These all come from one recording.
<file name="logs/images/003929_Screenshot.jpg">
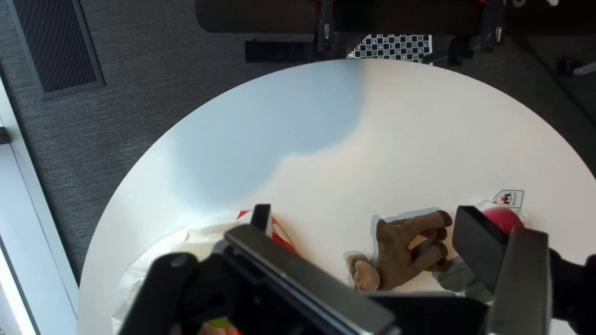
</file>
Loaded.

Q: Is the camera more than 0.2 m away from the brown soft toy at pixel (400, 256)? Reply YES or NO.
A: YES
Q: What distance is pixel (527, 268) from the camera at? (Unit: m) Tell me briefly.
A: 0.097 m.
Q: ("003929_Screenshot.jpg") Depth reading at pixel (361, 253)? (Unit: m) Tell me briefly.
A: I'd say 0.583 m.
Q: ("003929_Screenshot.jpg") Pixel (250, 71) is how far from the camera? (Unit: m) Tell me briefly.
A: 1.244 m, roughly.
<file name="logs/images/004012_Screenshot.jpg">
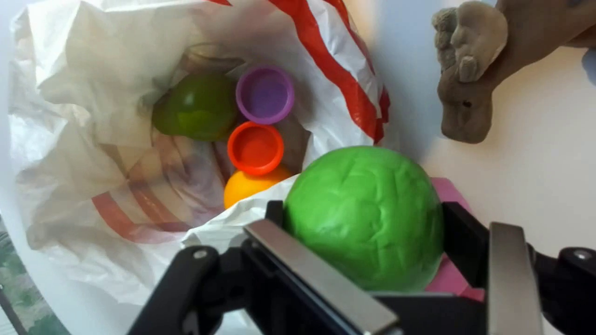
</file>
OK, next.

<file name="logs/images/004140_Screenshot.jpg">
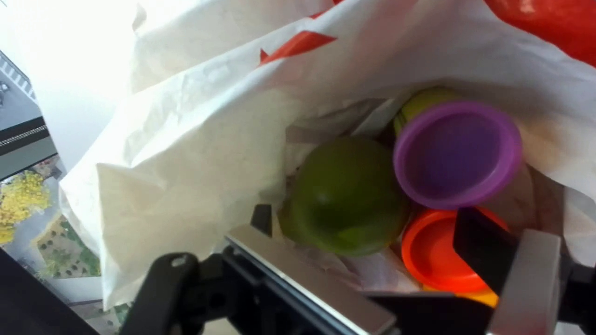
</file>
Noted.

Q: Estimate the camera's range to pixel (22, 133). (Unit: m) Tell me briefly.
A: Roughly 0.849 m.
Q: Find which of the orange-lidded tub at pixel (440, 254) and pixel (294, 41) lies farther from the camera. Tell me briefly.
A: It's the orange-lidded tub at pixel (440, 254).
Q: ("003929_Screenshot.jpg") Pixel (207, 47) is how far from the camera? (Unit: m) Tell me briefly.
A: Roughly 1.232 m.
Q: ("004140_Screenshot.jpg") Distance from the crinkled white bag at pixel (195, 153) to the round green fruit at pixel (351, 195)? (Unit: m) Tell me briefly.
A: It's about 0.072 m.
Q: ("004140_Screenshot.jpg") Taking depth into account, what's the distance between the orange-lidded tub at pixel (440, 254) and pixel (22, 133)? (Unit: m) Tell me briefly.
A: They're about 1.024 m apart.
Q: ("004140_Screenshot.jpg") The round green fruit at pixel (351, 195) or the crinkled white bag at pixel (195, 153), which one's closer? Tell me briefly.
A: That would be the crinkled white bag.
